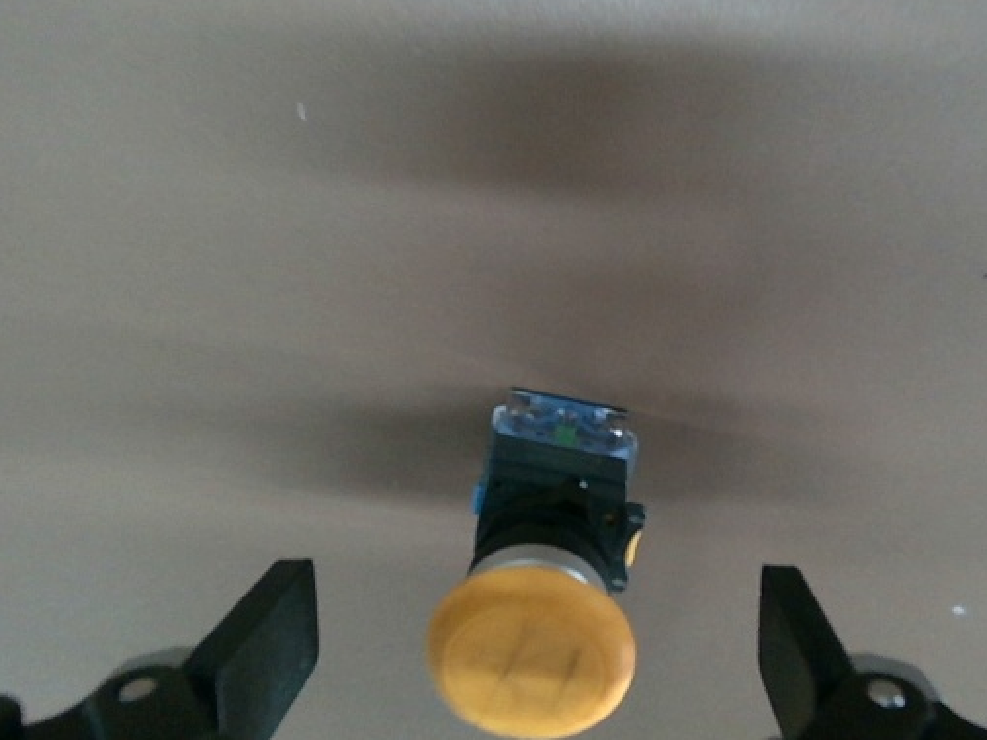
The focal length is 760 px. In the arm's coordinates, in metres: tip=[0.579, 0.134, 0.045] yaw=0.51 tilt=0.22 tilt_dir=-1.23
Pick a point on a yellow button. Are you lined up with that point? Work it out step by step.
Yellow button: at (532, 657)
Spot straight below the gripper: (545, 584)
Gap right in the image ~ 0.001 m
Gap up in the image ~ 0.008 m, ignoring height (the point only appears below the landing spot because of the viewpoint)
Image right, in the arm's axes = (cos(yaw), sin(yaw)) = (cos(0.51), sin(0.51)) = (0.873, 0.488)
Image up, in the arm's axes = (-sin(yaw), cos(yaw)) = (-0.488, 0.873)
Move = gap right * image right + gap up * image up = 0.001 * (0.873, 0.488) + 0.008 * (-0.488, 0.873) = (-0.003, 0.007) m
Goal = tip + move = (0.579, 0.134) + (-0.003, 0.007) = (0.576, 0.141) m
Distance to move = sqrt((-0.003)**2 + 0.007**2) = 0.008 m
Lined up (within 0.02 m)? 0.008 < 0.02, so yes
